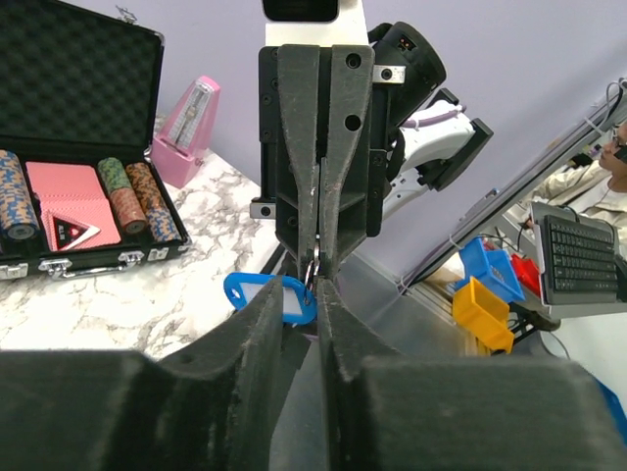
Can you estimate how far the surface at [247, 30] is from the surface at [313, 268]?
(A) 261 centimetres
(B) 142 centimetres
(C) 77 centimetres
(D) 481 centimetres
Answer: C
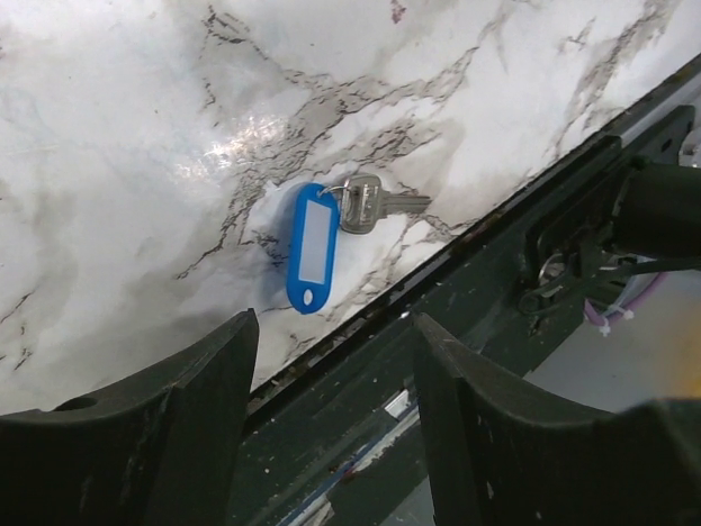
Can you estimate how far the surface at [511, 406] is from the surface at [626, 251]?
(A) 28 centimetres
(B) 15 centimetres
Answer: A
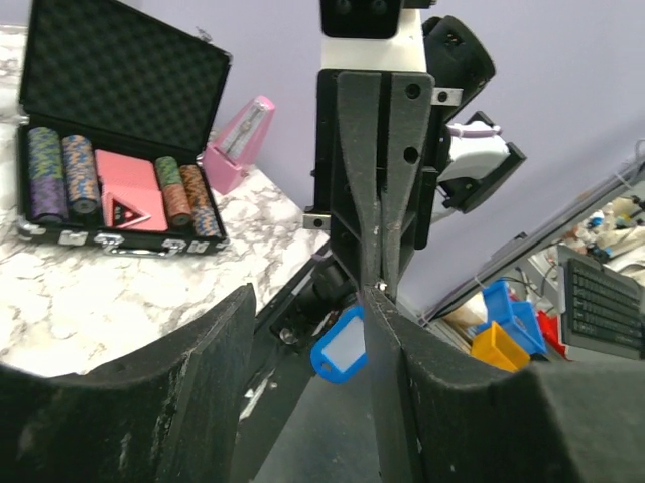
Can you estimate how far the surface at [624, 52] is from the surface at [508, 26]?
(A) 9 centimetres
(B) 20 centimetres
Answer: B
